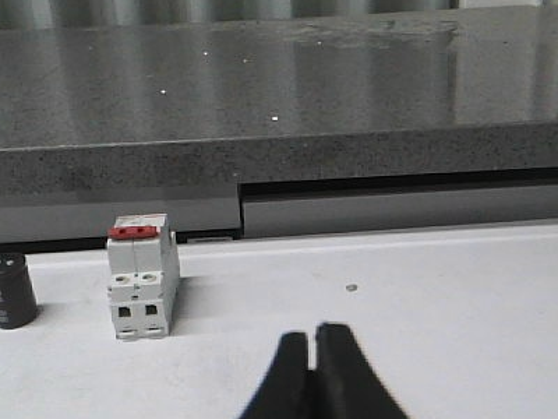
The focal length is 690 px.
measured depth of the short black cylinder at (3, 273) = 47.0 cm.
the short black cylinder at (3, 273) L/R = Left.
